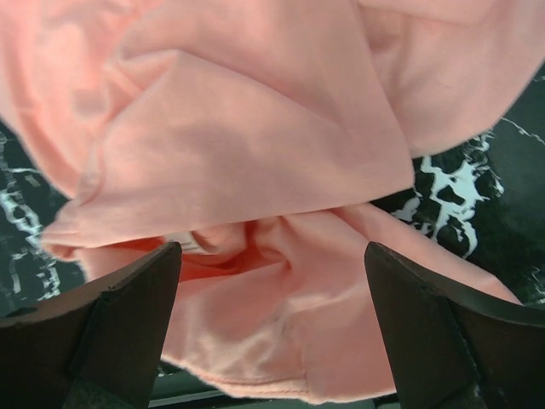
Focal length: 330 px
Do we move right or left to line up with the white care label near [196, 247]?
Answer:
left
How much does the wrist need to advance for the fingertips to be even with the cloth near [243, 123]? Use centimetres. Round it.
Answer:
7
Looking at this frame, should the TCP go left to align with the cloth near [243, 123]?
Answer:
yes
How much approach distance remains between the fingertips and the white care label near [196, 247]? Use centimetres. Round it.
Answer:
2
